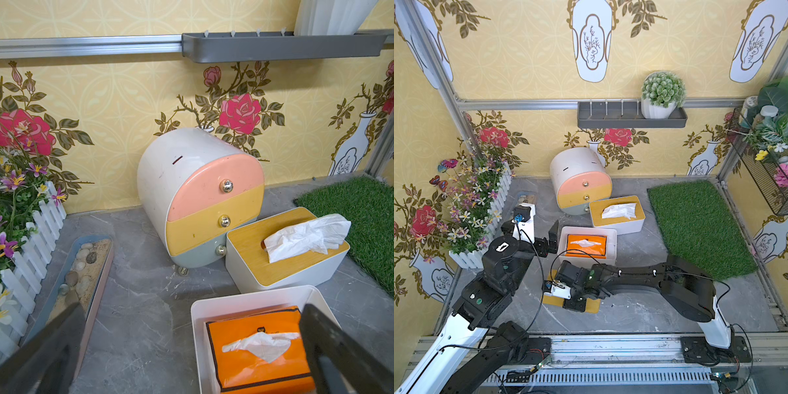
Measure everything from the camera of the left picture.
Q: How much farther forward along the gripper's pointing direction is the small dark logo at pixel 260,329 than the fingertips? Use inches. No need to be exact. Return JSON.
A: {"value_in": 5}
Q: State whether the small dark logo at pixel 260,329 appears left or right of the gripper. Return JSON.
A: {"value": "right"}
